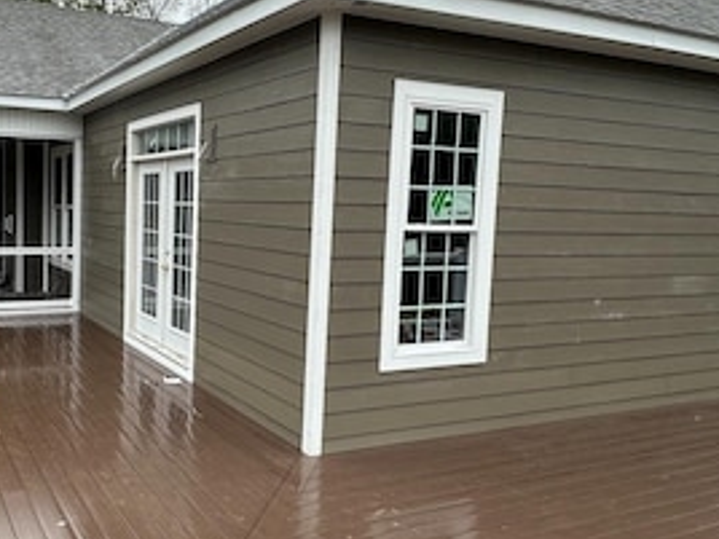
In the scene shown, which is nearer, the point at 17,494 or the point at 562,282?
the point at 17,494

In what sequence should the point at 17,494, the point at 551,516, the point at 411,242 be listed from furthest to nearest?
the point at 411,242 > the point at 551,516 > the point at 17,494

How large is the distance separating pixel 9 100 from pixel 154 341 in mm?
3666

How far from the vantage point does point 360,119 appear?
398cm

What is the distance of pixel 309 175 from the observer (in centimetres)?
396

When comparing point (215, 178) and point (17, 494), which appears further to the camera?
point (215, 178)

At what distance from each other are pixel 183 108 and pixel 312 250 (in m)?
2.31

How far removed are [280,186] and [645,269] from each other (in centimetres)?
289

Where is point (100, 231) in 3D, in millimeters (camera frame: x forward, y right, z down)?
(7391, -3077, -450)

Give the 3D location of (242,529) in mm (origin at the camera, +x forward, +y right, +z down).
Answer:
(3069, -565, 1197)

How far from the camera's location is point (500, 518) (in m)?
3.59

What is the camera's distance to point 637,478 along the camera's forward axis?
434cm

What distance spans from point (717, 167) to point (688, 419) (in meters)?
1.93

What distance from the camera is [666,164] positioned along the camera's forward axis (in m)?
5.65

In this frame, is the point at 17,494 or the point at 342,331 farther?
the point at 342,331

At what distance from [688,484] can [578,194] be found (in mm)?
1902

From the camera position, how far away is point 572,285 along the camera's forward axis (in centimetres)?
519

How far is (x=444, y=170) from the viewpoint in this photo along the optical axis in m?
4.47

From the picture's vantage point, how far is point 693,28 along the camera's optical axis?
5.11 meters

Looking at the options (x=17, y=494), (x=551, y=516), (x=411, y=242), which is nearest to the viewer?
(x=17, y=494)

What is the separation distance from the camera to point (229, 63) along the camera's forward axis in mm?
4837

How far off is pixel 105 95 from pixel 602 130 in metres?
4.53

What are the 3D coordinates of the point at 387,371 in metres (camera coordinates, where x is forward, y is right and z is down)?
(4.34, 0.11, 0.62)
